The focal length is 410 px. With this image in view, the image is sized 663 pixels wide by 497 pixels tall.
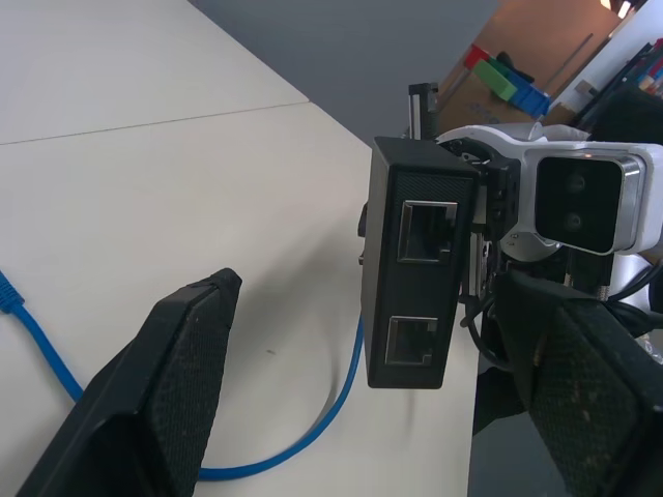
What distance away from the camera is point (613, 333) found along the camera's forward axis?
6.5 centimetres

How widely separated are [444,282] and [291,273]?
23.3cm

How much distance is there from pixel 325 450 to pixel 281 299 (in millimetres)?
108

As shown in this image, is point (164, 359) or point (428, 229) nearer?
point (164, 359)

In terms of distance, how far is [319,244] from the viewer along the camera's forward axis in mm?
377

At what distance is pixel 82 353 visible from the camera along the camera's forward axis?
18.8 centimetres

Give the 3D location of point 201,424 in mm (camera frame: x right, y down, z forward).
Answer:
(-24, 33, 76)

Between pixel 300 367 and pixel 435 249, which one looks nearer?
pixel 435 249

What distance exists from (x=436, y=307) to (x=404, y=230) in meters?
0.022

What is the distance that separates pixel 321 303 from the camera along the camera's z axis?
1.050ft

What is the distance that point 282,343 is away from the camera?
0.878 ft

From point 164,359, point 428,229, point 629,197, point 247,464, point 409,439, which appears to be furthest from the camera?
point 409,439

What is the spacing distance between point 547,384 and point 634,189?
10.5cm

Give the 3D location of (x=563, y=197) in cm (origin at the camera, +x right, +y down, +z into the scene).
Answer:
(8.9, -2.0, 15.6)

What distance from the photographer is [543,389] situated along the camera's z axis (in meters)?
0.076

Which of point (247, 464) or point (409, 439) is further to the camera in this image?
point (409, 439)

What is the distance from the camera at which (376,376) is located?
0.111 m

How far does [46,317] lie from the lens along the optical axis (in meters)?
0.191

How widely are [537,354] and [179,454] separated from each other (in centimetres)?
6.7

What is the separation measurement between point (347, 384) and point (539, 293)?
0.211 metres

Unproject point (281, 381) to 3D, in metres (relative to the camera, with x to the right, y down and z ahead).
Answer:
(-0.030, 0.079, 0.244)

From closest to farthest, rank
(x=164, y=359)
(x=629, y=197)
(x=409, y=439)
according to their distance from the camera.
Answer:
(x=164, y=359) < (x=629, y=197) < (x=409, y=439)

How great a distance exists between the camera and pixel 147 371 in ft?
0.198
